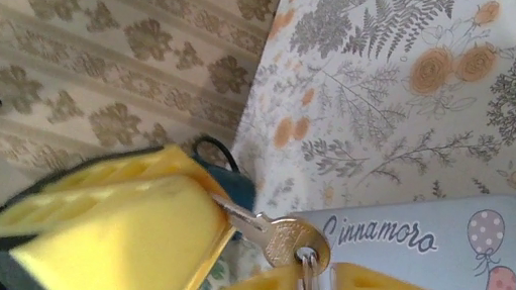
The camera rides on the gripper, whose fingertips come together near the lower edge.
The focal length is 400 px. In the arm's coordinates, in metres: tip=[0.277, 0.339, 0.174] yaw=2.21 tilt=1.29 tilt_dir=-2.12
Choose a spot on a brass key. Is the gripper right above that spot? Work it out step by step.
Brass key: pixel (281, 242)
Spot straight below the gripper: (316, 284)
Offset right in the picture ≈ -0.004 m
Offset up in the picture ≈ 0.010 m
Picture right, in the arm's axes = (cos(yaw), sin(yaw)) = (cos(2.21), sin(2.21)) = (-0.597, 0.803)
Picture up, in the arm's axes = (-sin(yaw), cos(yaw)) = (-0.803, -0.597)
Move = offset right * picture right + offset up * picture up = -0.004 * (-0.597, 0.803) + 0.010 * (-0.803, -0.597) = (-0.006, -0.009) m
New position = tip + move = (0.277, 0.339) + (-0.006, -0.009) = (0.271, 0.330) m
Length of the move = sqrt((-0.006)^2 + (-0.009)^2) = 0.011 m
Lined up (within 0.02 m)? 0.011 < 0.02, so yes
